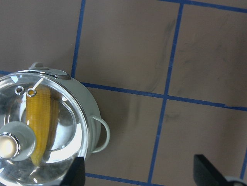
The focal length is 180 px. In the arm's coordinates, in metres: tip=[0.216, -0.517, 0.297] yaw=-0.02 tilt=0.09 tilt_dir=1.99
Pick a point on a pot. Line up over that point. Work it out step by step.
Pot: at (89, 112)
Spot straight below the gripper: (133, 113)
Offset right in the image ≈ -0.089 m
Offset up in the image ≈ 0.017 m
Image right, in the arm's axes = (cos(yaw), sin(yaw)) = (cos(-0.02), sin(-0.02)) = (1.000, -0.020)
Image up, in the arm's axes = (-sin(yaw), cos(yaw)) = (0.020, 1.000)
Move = offset right · image right + offset up · image up = -0.089 · (1.000, -0.020) + 0.017 · (0.020, 1.000) = (-0.089, 0.019) m
New position = tip + move = (0.216, -0.517) + (-0.089, 0.019) = (0.127, -0.498) m
Length of the move = √((-0.089)² + 0.019²) = 0.091 m
Already lined up (within 0.02 m)? 0.091 ≥ 0.02, so no
